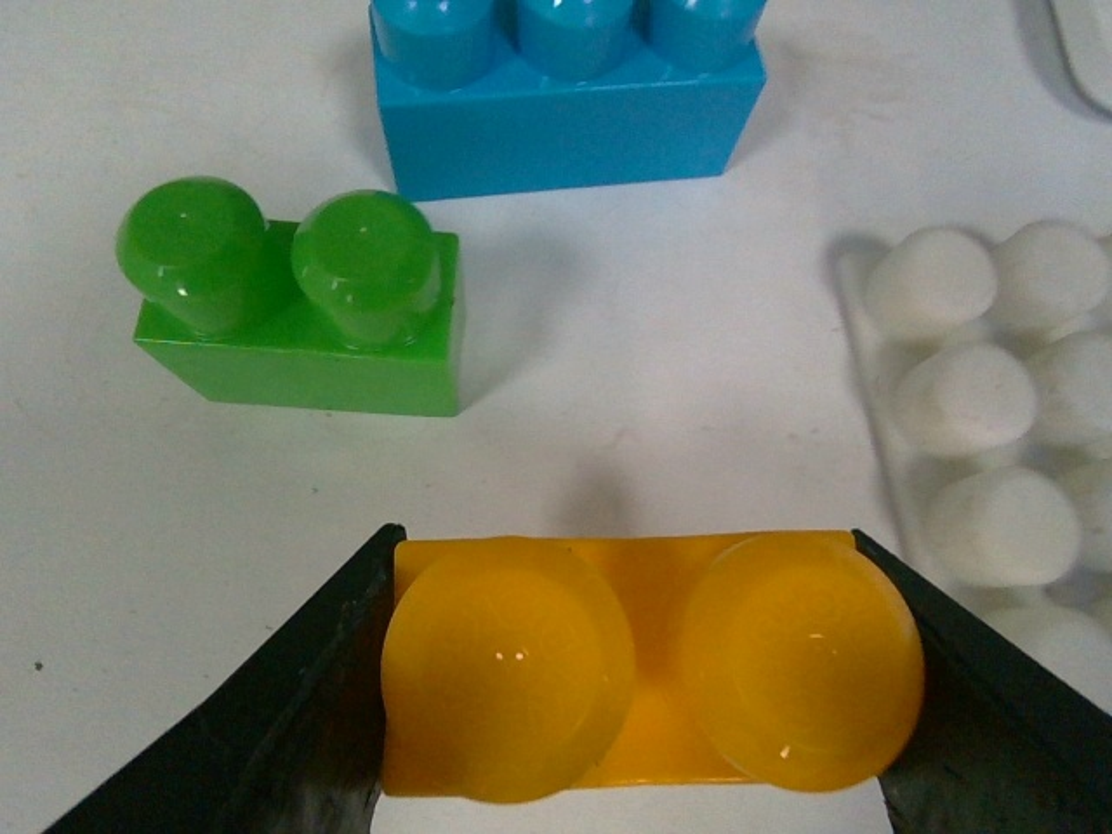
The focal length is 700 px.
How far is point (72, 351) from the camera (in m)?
0.173
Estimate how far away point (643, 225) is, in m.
0.199
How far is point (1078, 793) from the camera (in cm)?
6.0
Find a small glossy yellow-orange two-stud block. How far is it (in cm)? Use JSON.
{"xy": [553, 664], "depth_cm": 6.8}
